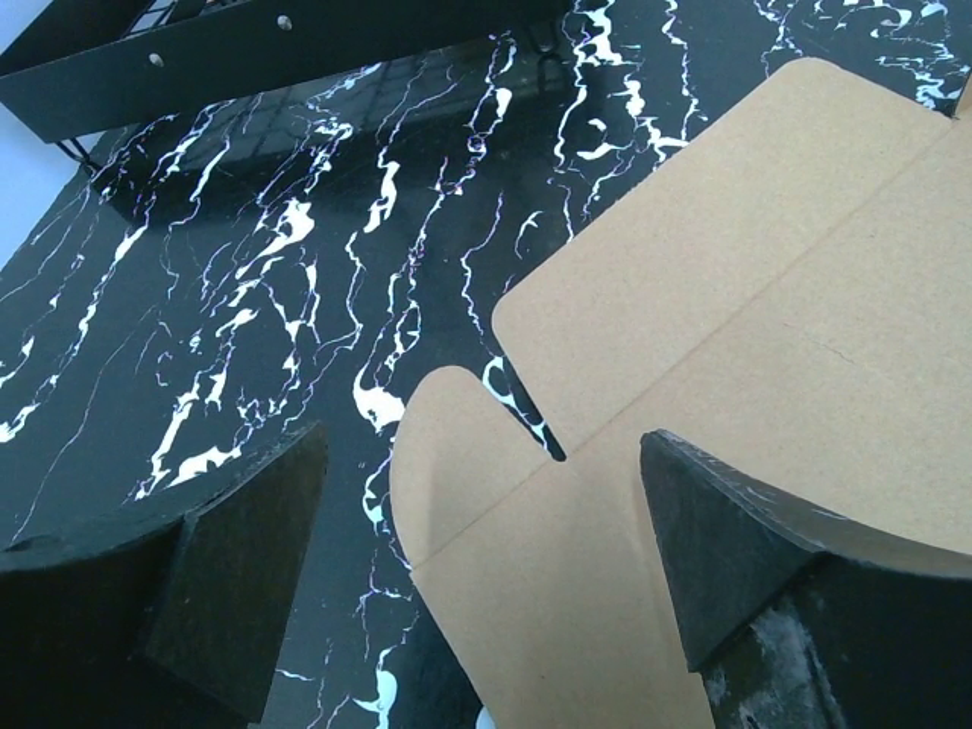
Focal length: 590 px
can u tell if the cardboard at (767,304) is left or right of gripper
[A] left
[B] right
[B]
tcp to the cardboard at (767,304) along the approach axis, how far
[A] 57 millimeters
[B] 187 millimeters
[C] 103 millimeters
[A]
